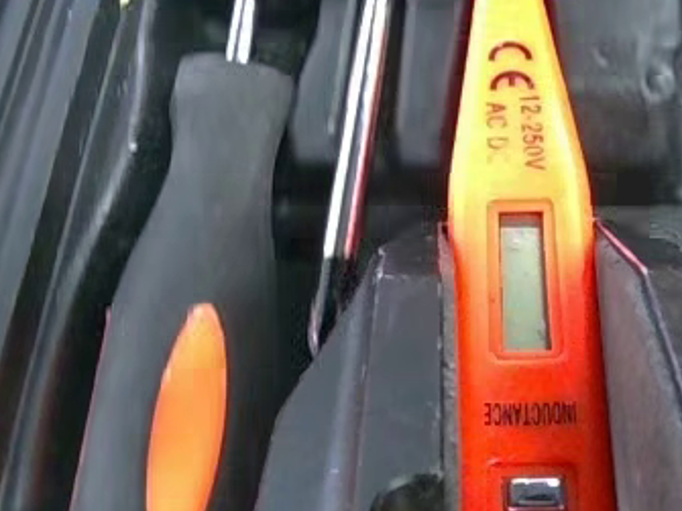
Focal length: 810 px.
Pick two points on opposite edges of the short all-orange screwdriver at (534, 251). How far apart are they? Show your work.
Actual span: about 1.6 cm
Edges: (453, 253), (593, 250)
Apparent span = sqrt((593 - 453)^2 + (253 - 250)^2) = 140 px
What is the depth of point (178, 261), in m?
0.107
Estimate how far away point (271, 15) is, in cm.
13.1
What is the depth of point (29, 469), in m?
0.103
